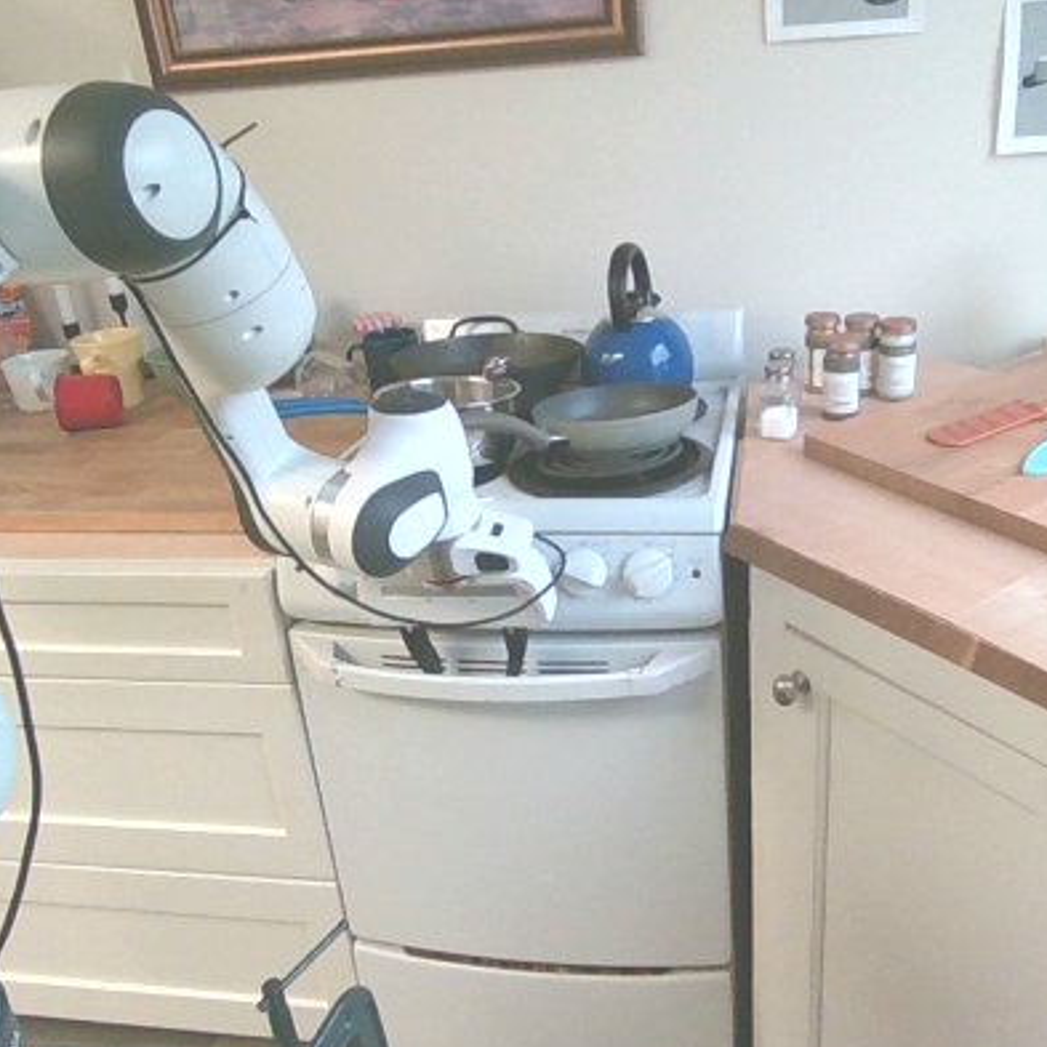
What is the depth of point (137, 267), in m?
0.565
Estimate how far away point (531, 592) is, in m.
1.011
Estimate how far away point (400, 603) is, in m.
1.058
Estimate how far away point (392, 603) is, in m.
1.060
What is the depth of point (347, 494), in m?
0.879
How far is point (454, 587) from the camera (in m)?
1.037
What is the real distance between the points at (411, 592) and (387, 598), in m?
0.028
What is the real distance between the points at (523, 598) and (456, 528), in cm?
10.3
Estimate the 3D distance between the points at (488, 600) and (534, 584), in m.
0.057
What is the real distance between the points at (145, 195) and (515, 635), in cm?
62.2
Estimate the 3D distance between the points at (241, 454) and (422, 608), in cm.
26.6
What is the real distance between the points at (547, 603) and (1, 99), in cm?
63.1
